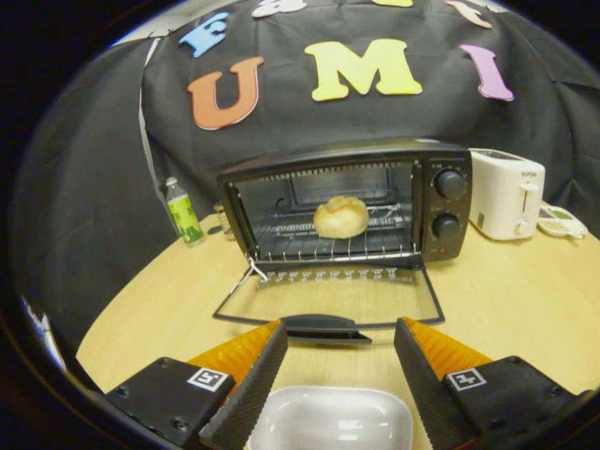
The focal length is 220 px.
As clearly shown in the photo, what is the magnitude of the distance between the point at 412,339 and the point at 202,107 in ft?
2.97

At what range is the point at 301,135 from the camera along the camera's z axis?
0.63 meters

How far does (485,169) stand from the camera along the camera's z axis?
26.6cm

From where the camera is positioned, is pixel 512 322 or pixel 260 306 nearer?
pixel 512 322

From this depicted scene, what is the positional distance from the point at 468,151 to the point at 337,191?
32.1 centimetres

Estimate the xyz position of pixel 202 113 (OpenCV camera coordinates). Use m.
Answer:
(-0.384, -0.465, 0.652)

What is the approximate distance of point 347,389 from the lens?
0.15 meters

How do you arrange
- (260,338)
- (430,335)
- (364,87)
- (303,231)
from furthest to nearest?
(364,87)
(303,231)
(260,338)
(430,335)

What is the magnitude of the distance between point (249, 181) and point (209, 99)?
0.64 meters

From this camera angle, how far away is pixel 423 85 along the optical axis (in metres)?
0.48

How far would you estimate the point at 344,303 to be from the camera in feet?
0.88

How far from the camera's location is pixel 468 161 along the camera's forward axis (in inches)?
7.72

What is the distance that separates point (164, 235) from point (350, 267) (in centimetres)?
79.8

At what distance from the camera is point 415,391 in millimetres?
67

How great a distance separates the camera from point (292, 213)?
49.1cm

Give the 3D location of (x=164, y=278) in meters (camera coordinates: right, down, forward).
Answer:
(-0.320, 0.132, 0.426)

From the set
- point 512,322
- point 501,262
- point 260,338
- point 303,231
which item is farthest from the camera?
point 303,231

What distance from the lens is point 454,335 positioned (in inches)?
6.66

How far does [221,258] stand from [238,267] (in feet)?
0.23

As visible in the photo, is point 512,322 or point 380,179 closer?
point 512,322

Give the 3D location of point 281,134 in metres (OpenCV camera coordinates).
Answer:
(-0.070, -0.323, 0.643)

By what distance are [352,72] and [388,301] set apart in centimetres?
72.3
